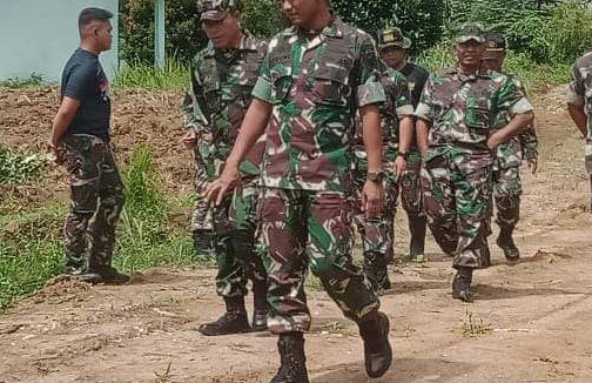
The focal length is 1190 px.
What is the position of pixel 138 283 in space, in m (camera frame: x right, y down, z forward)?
(-1.19, 0.69, 8.92)

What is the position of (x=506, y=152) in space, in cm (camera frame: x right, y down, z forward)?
(174, -33, 985)

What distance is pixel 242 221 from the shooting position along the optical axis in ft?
21.1

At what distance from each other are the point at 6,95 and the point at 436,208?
1006 centimetres

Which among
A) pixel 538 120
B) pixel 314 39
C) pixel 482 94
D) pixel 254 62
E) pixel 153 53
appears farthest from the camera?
pixel 153 53

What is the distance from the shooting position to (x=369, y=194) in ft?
18.0

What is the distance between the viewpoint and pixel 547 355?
6498 mm

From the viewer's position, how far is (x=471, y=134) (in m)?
8.05

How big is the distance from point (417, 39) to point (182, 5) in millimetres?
6361

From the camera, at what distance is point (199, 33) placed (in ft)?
88.2

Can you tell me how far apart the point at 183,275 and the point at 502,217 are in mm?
2710

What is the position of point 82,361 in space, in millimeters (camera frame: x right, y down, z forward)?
(-1149, 915, 6375)

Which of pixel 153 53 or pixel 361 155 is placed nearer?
pixel 361 155

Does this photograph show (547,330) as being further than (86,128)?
No

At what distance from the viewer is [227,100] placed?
681 centimetres

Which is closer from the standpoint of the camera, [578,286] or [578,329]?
[578,329]

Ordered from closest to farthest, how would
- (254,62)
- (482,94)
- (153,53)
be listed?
(254,62) → (482,94) → (153,53)

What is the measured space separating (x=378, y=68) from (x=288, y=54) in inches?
16.7

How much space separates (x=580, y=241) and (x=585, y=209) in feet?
6.58

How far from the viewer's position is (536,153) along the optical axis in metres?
10.3

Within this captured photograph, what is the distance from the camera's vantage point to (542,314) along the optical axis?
25.3 ft

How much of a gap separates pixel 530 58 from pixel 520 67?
4771 mm

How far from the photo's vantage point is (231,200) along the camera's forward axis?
6.60 meters
